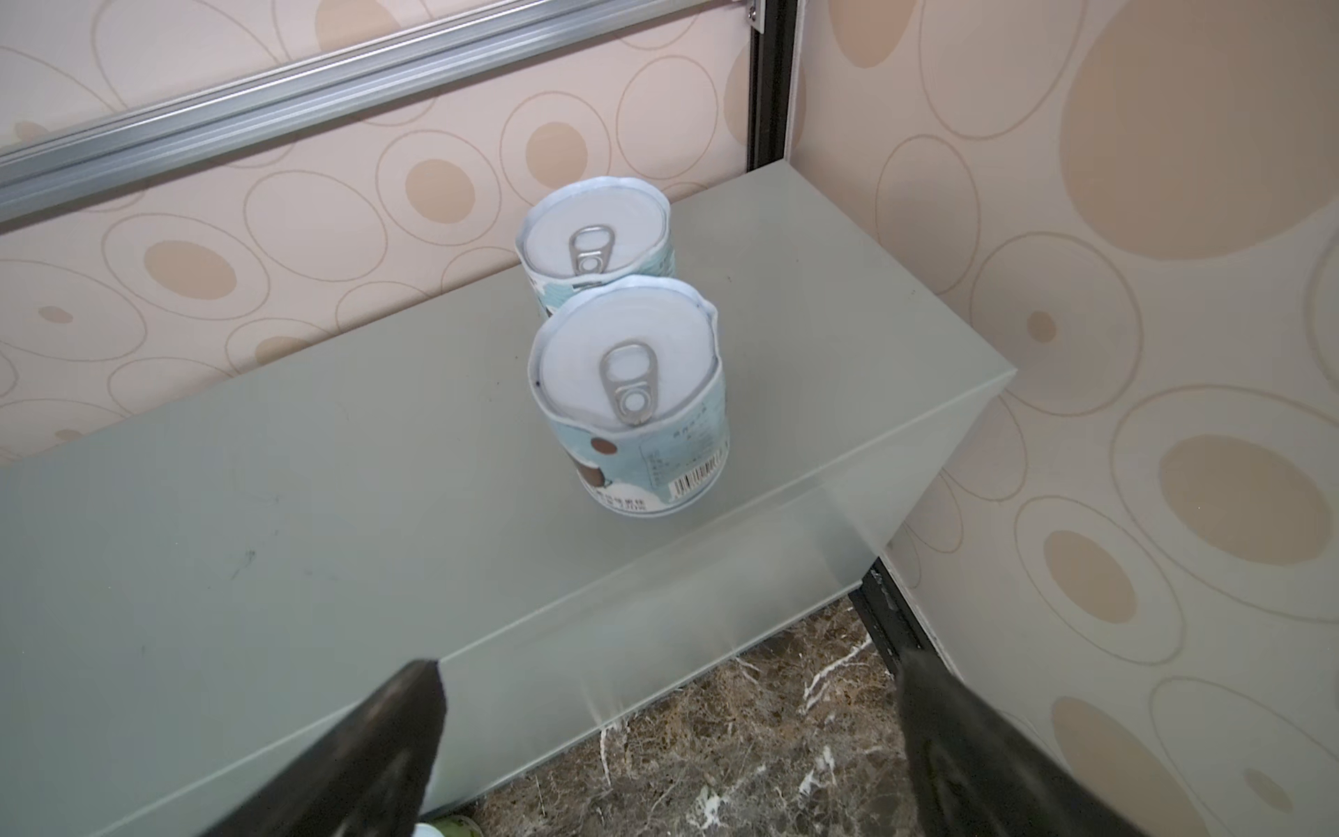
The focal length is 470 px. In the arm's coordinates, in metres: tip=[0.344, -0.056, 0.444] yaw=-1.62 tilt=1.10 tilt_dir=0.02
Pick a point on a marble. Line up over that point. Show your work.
Marble: at (769, 751)
Going straight down, the gripper lands at: (723, 757)
Offset right in the image ≈ 0.043 m
Offset up in the image ≈ 0.004 m
Image right, in the arm's axes = (cos(yaw), sin(yaw)) = (cos(-1.62), sin(-1.62)) = (-0.049, -0.999)
Image up, in the arm's axes = (-sin(yaw), cos(yaw)) = (0.999, -0.049)
Move = offset right × image right + offset up × image up = 0.043 × (-0.049, -0.999) + 0.004 × (0.999, -0.049) = (0.002, -0.043) m
New position = tip + move = (0.344, -0.056) + (0.002, -0.043) = (0.346, -0.099) m
Length of the move = √(0.002² + (-0.043)²) = 0.043 m
Lined up before the move (within 0.02 m)? 0.043 ≥ 0.02, so no
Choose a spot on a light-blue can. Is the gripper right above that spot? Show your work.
Light-blue can: at (625, 353)
Going straight down, the gripper lands at: (723, 757)
Offset right in the image ≈ -0.018 m
Offset up in the image ≈ 0.105 m
Image right, in the arm's axes = (cos(yaw), sin(yaw)) = (cos(-1.62), sin(-1.62)) = (-0.049, -0.999)
Image up, in the arm's axes = (-sin(yaw), cos(yaw)) = (0.999, -0.049)
Move = offset right × image right + offset up × image up = -0.018 × (-0.049, -0.999) + 0.105 × (0.999, -0.049) = (0.106, 0.013) m
New position = tip + move = (0.344, -0.056) + (0.106, 0.013) = (0.450, -0.043) m
Length of the move = √(0.106² + 0.013²) = 0.107 m
Lined up (within 0.02 m)? 0.107 ≥ 0.02, so no
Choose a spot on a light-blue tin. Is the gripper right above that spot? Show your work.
Light-blue tin: at (653, 466)
Going straight down, the gripper lands at: (723, 757)
Offset right in the image ≈ -0.011 m
Offset up in the image ≈ 0.073 m
Image right, in the arm's axes = (cos(yaw), sin(yaw)) = (cos(-1.62), sin(-1.62)) = (-0.049, -0.999)
Image up, in the arm's axes = (-sin(yaw), cos(yaw)) = (0.999, -0.049)
Move = offset right × image right + offset up × image up = -0.011 × (-0.049, -0.999) + 0.073 × (0.999, -0.049) = (0.073, 0.007) m
New position = tip + move = (0.344, -0.056) + (0.073, 0.007) = (0.417, -0.049) m
Length of the move = √(0.073² + 0.007²) = 0.073 m
Lined up (within 0.02 m)? 0.073 ≥ 0.02, so no
